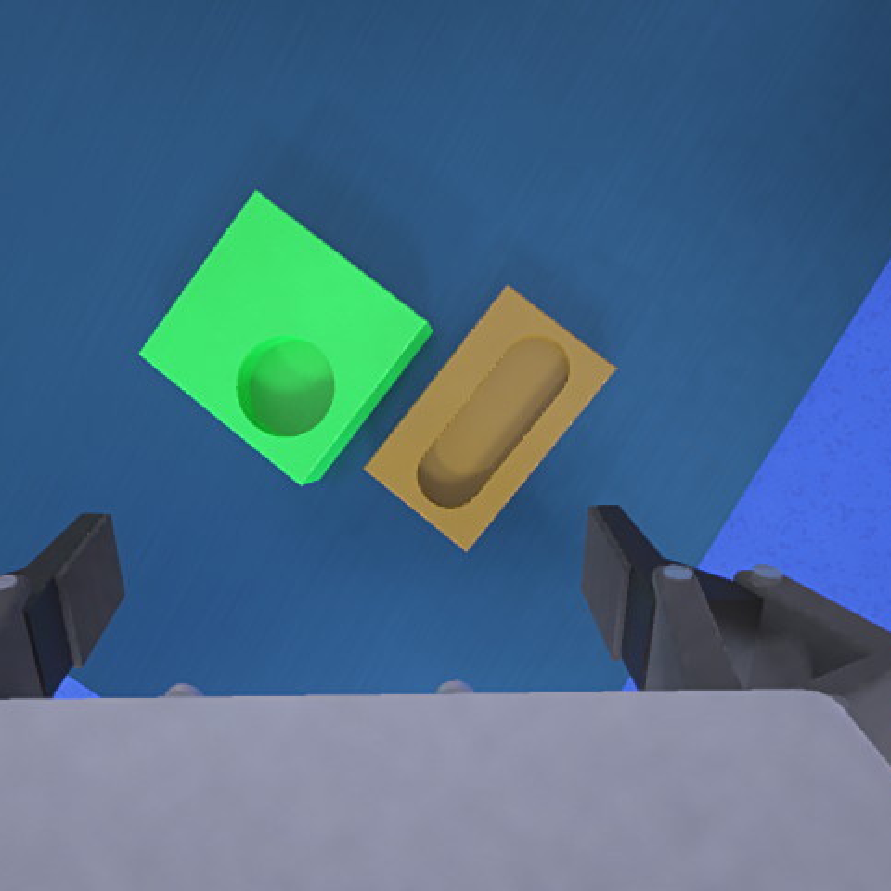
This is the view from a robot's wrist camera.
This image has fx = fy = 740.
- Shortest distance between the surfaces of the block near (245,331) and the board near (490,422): 0.5 in
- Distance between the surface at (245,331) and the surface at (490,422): 3.5 in
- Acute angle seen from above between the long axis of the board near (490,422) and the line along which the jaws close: 51 degrees
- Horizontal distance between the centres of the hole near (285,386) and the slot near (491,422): 2.7 in
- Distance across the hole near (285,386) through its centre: 1.3 in
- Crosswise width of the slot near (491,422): 0.9 in
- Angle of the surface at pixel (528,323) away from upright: 90 degrees
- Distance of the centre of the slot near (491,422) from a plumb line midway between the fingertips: 1.6 in
